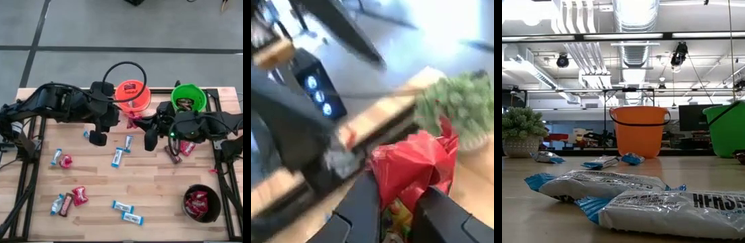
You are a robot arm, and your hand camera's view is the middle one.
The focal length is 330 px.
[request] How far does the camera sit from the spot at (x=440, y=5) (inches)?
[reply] approx. 135 in
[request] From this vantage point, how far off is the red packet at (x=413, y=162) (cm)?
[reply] approx. 9 cm
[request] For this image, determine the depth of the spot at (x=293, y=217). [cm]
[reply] approx. 65 cm
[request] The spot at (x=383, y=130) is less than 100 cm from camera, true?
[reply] yes
